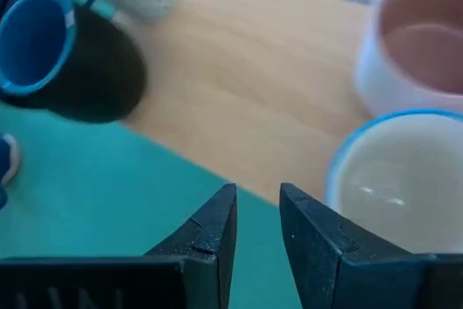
Query: Coming at the navy mug at (69, 69) from the side opposite the pink-lined white mug at (437, 63): is that the left or right in the camera image?
Result: left
Query: If someone behind the camera can't find the navy mug at (69, 69), should I say check to the right or left of the blue-rimmed mug at (422, 179)?
Result: left
Query: Compared with the right side of the image, does the left side show more or less of the blue-rimmed mug at (422, 179)?
Result: less
Query: If the robot shifts sideways to the camera's right, does it go toward or away from the pink-lined white mug at (437, 63)?
Result: toward
Query: If this photo were flipped upside down, would the blue-rimmed mug at (422, 179) appear above the navy mug at (69, 69)?
Result: yes
